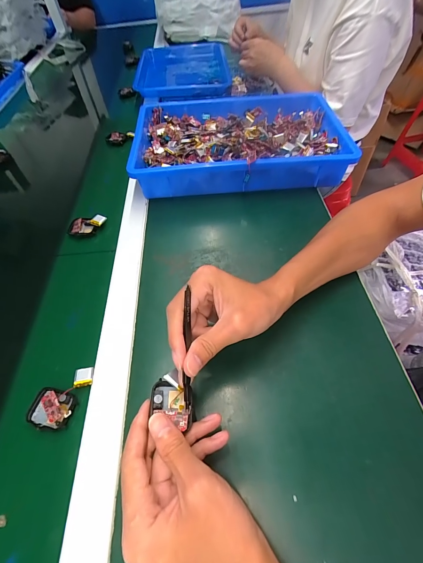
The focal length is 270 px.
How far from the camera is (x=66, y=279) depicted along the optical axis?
1.425 feet

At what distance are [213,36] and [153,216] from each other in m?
0.908

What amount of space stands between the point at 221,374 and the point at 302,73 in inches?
31.54

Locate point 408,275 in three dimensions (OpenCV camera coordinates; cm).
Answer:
(47.4, -1.4, 65.8)

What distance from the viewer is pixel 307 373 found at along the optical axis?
0.301 metres

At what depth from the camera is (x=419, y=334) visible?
2.111ft

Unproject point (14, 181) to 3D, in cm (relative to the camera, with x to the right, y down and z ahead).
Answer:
(-132.6, -67.4, 184.1)

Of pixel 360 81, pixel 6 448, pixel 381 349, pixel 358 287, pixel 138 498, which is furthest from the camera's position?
pixel 360 81

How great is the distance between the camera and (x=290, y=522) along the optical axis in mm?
228

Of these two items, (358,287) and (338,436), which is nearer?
(338,436)

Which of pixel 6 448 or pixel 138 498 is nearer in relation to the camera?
pixel 138 498

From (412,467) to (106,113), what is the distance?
2138mm

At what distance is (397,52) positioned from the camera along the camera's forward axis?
606mm

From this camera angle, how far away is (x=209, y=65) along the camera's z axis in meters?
0.824

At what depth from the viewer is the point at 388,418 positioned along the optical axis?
27.2 centimetres

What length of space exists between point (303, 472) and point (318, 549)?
0.165 feet

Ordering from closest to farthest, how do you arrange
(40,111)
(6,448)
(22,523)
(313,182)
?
1. (22,523)
2. (6,448)
3. (313,182)
4. (40,111)

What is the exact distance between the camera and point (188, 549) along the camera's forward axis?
0.562 feet

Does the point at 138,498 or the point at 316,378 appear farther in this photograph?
the point at 316,378

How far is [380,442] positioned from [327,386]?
0.207ft

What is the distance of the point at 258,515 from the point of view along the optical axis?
232 millimetres

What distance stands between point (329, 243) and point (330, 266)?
28mm

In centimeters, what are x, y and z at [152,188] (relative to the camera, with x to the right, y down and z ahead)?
(-9.8, -15.5, 45.5)
